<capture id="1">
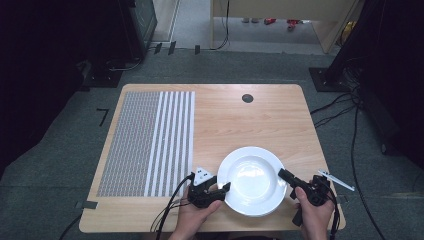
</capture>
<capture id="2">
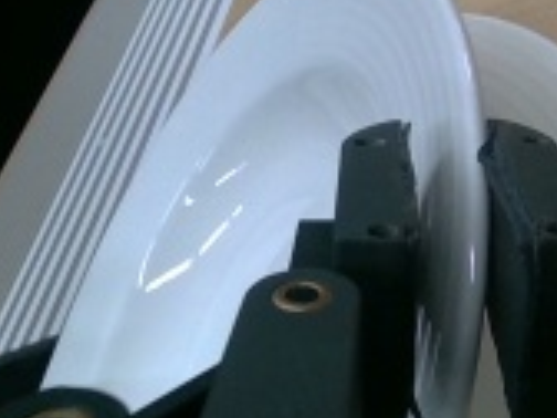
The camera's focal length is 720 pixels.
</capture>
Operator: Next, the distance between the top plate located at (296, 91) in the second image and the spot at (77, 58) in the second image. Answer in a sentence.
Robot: The actual distance between the top plate located at (296, 91) in the second image and the spot at (77, 58) in the second image is close to 53.0 cm.
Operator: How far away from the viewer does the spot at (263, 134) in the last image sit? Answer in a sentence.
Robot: The scene depth at the spot at (263, 134) in the last image is 21.8 cm.
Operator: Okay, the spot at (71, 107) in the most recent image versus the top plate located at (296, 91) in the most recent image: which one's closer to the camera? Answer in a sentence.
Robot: In the comparison between the spot at (71, 107) in the most recent image and the top plate located at (296, 91) in the most recent image, the closer to the camera is the top plate located at (296, 91) in the most recent image.
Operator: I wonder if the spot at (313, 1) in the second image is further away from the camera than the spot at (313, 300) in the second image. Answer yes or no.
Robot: Yes.
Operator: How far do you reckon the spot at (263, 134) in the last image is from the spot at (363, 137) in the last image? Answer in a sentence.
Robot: The real-world distance between the spot at (263, 134) in the last image and the spot at (363, 137) in the last image is approximately 11.8 cm.
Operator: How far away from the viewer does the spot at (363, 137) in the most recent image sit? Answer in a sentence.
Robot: The range from the camera to the spot at (363, 137) in the most recent image is 10.2 cm.
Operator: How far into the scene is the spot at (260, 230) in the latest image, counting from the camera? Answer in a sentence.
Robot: The spot at (260, 230) in the latest image appears at a camera distance of 22.3 cm.
